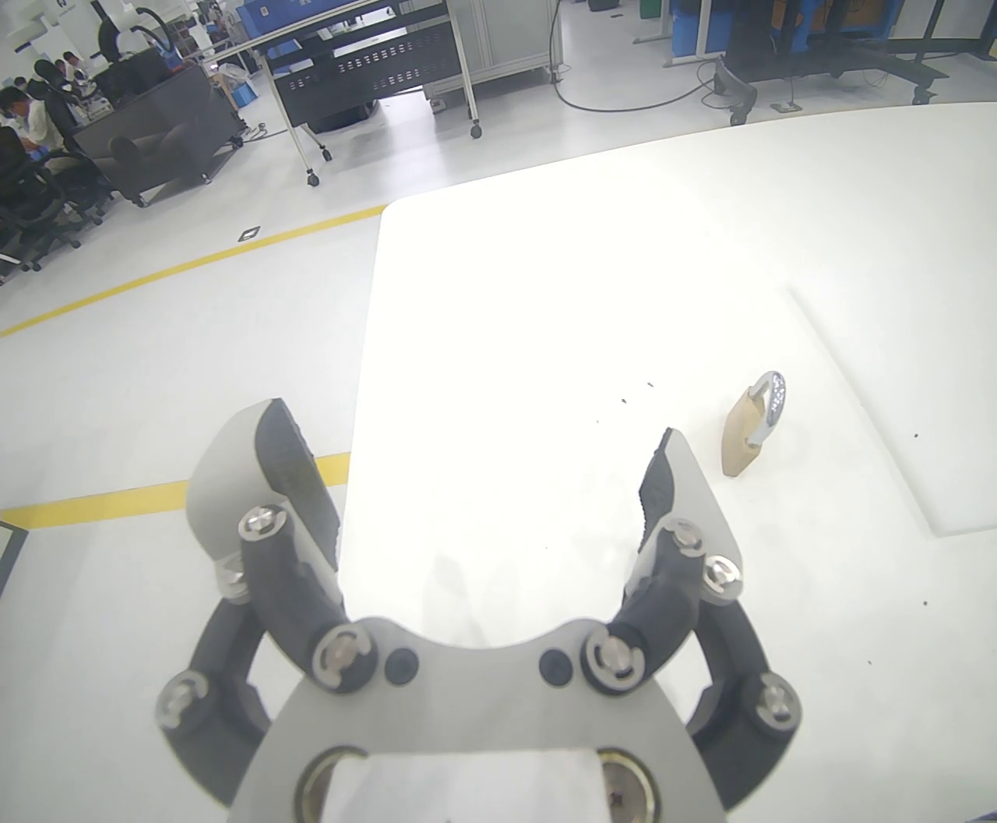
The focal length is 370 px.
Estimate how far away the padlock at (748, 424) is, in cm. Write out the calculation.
Actual size ≈ 6.5 cm
Edges: (722, 469), (780, 373)
Size in the image = √((780 - 722)² + (469 - 373)²) = 112 px
Distance = focal length × actual size / size in the image = 370 × 6.5 / 112 = 21.5 cm
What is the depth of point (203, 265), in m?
2.20
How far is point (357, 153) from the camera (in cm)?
261.6
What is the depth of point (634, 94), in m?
2.16
